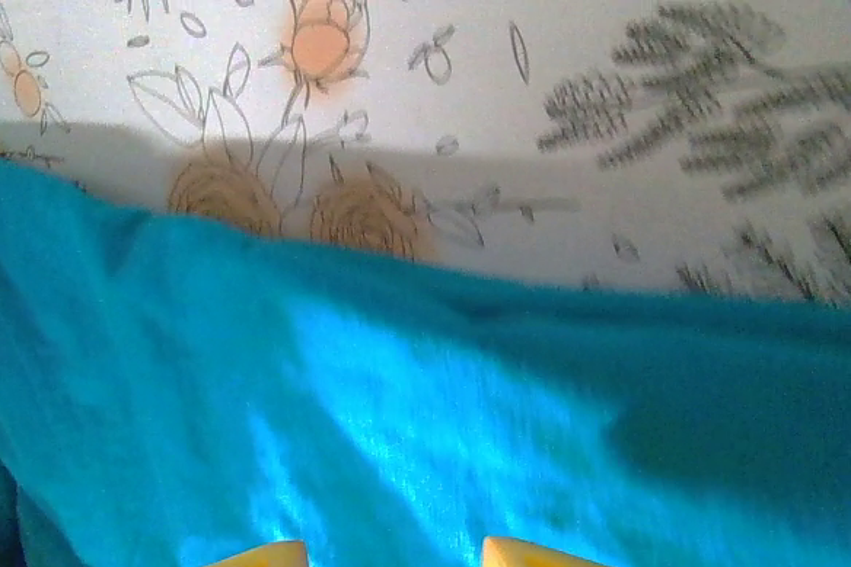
Right now, the cloth at pixel (188,392) is 67 mm from the gripper tips.
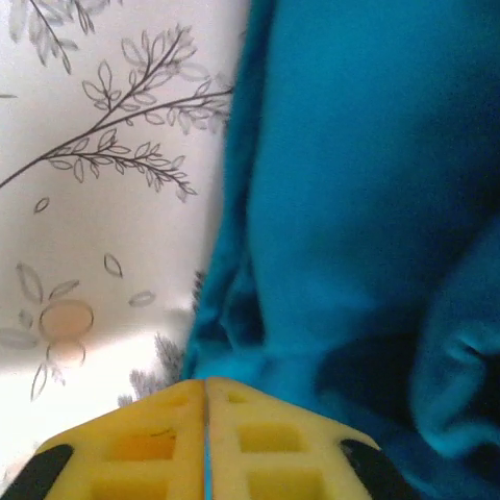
Right now, the blue cloth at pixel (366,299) is 50 mm from the gripper tips.
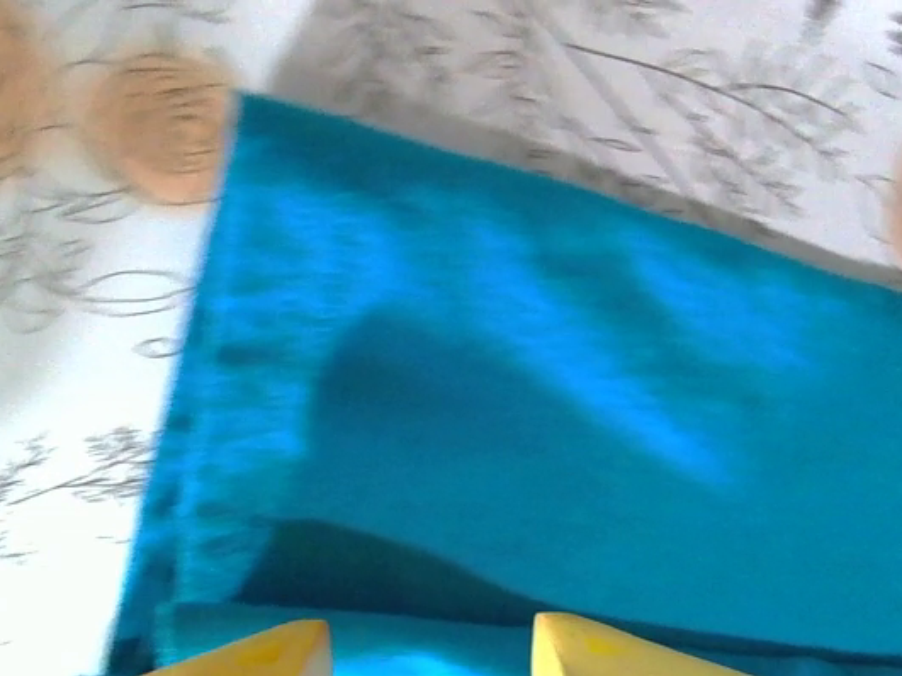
Right now, the blue cloth at pixel (484,394) is 53 mm from the gripper tips.
